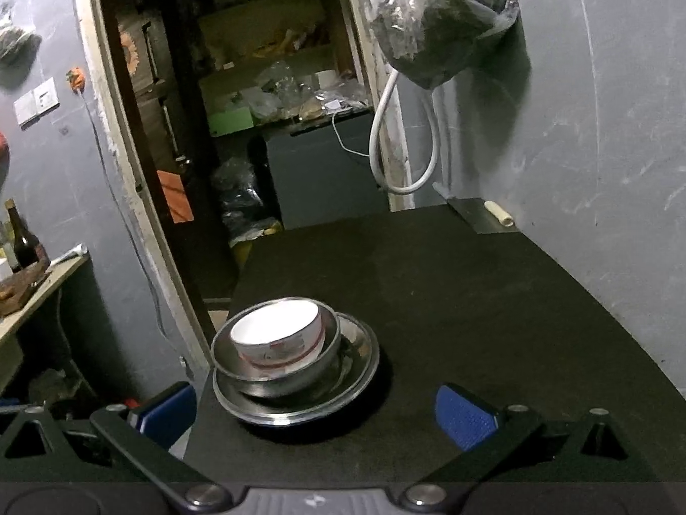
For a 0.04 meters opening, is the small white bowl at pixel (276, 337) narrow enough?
No

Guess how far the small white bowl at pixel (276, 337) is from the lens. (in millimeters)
322 millimeters

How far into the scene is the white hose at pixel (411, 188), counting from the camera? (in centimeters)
88.1 centimeters

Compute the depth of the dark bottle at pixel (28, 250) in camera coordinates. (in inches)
37.0 inches

